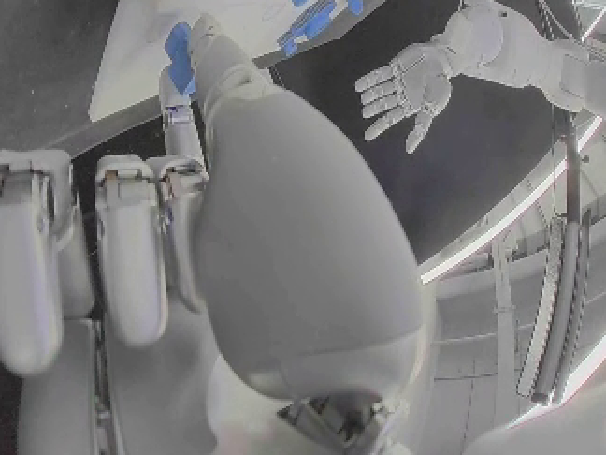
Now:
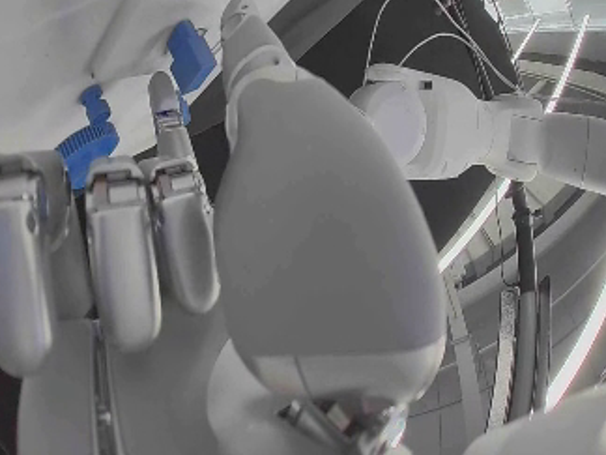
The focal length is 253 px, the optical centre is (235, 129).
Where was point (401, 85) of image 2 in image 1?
[486, 6]
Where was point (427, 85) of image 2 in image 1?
[503, 14]
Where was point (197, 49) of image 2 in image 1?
out of view
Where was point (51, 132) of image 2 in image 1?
out of view
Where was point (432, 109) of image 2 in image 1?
[507, 31]
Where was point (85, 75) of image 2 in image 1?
out of view
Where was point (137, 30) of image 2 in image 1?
out of view
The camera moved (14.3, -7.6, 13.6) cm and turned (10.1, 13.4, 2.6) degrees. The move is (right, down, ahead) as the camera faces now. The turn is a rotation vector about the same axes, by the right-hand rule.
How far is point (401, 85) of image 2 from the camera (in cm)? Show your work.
In image 1: (486, 6)
Lens distortion: too large to triangulate
Estimated depth ≈ 22.6 cm
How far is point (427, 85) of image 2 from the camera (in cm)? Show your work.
In image 1: (503, 14)
Lens distortion: too large to triangulate
Estimated depth ≈ 25.2 cm
